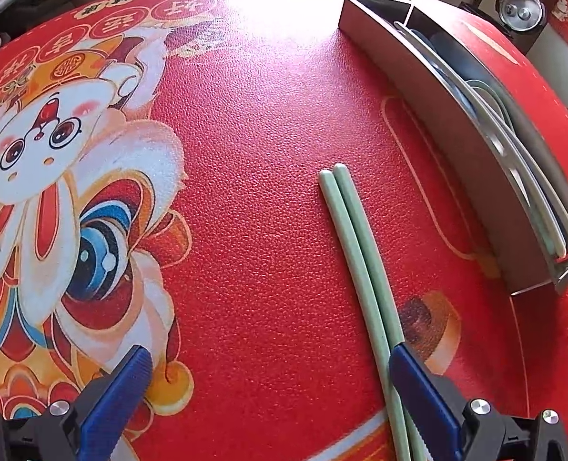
Distance (the metal tray at pixel x=437, y=112, point x=201, y=256) ... 16.9cm
point x=141, y=69 / point x=167, y=136 distance ... 8.7cm
depth to the metal tray at pixel x=437, y=112 ... 16.3cm
closer: point x=439, y=93 or point x=201, y=256 ... point x=201, y=256
point x=503, y=316 z distance from camera ... 13.1cm
depth at point x=183, y=377 ... 10.5cm
3D distance between point x=444, y=355 and point x=183, y=377 ... 12.3cm
point x=141, y=69 depth value ... 18.2cm
